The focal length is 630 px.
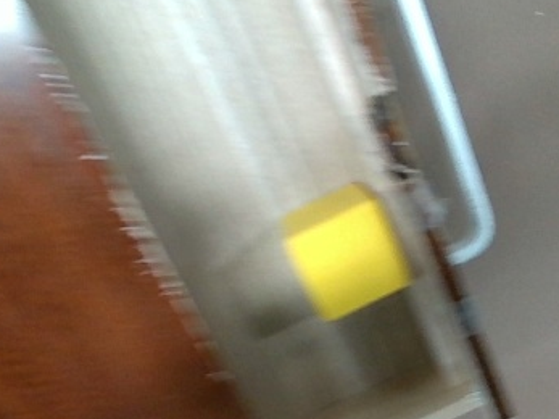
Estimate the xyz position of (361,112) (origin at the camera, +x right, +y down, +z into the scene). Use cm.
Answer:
(3.9, -4.5, 30.0)

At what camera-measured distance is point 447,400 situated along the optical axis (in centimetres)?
33.2

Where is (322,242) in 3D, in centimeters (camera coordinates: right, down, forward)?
(2.1, 1.7, 30.6)

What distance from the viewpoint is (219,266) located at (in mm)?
346

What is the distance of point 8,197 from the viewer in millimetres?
251

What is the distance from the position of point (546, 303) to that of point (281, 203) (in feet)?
0.960

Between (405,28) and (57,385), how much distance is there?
33.0 cm

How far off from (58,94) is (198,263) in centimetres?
12.9

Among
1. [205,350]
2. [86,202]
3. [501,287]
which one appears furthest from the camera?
[501,287]

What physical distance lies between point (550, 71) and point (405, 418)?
0.939 feet

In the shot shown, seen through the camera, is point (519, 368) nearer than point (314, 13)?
No

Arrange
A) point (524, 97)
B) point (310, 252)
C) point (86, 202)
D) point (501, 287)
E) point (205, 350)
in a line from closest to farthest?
1. point (86, 202)
2. point (205, 350)
3. point (310, 252)
4. point (524, 97)
5. point (501, 287)

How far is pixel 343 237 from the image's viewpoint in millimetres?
306

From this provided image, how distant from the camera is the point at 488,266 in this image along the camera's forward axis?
49.8 centimetres

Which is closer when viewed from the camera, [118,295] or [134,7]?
[118,295]

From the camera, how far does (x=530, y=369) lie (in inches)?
20.62

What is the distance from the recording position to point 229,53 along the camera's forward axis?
319mm

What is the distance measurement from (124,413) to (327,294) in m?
0.111

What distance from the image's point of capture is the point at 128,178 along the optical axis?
1.070 feet

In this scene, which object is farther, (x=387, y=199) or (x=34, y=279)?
(x=387, y=199)

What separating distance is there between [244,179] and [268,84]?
0.164ft

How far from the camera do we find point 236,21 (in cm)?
31.6

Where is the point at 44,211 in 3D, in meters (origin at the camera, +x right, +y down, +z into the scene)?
(-0.093, 0.002, 0.253)
